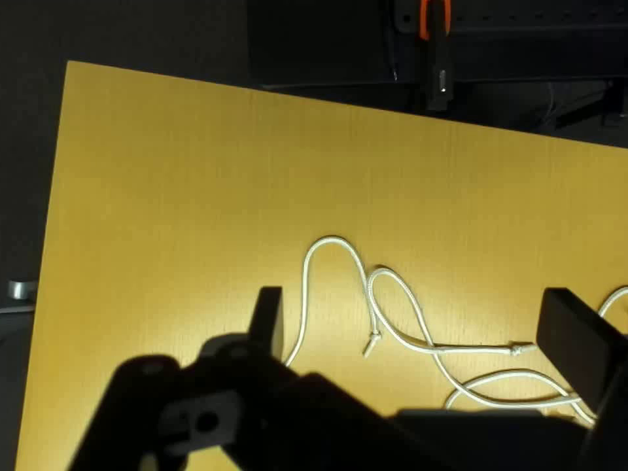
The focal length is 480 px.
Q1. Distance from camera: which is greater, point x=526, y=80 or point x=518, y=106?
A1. point x=518, y=106

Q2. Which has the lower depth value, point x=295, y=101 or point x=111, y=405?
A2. point x=111, y=405

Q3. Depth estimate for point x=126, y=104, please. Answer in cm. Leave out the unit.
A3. 53.1

